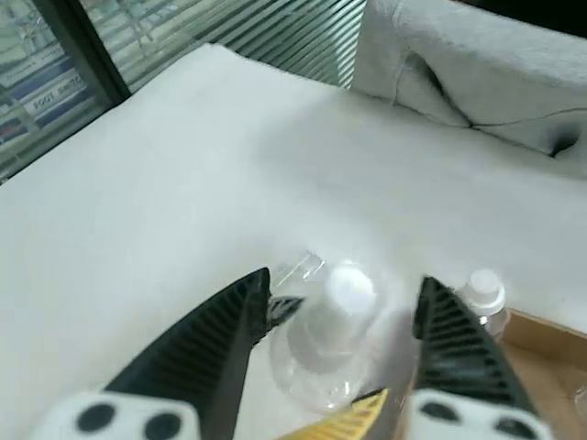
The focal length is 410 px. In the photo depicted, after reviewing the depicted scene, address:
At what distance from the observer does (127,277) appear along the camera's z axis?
1.459 feet

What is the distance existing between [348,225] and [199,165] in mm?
214

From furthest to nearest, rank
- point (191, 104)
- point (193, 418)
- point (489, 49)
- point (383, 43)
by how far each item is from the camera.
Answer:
point (191, 104) > point (383, 43) > point (489, 49) > point (193, 418)

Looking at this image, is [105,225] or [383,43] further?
[105,225]

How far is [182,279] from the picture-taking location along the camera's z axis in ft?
1.419

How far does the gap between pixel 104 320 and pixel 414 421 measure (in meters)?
0.414

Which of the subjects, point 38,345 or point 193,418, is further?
point 38,345

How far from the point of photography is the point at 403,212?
421mm

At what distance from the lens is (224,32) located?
0.708m

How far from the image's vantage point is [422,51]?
0.327m

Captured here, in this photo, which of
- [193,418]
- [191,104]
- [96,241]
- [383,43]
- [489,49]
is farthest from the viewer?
[191,104]

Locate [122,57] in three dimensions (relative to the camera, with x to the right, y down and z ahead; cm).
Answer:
(-26.4, -23.9, 60.9)

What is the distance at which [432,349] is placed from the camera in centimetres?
9.6

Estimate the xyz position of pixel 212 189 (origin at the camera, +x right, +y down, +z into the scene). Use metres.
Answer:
(-0.109, -0.037, 0.497)

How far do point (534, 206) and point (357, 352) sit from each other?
21.2cm

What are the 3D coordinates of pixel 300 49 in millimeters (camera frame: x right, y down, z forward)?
(-5, -353, 858)

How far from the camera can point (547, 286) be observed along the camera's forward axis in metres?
0.350

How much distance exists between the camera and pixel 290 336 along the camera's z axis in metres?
0.379

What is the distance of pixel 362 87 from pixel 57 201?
15.97 inches

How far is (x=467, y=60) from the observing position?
301 mm

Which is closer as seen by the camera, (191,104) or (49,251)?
(49,251)

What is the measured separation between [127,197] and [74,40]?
0.738 ft

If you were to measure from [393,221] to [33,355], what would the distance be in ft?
1.245
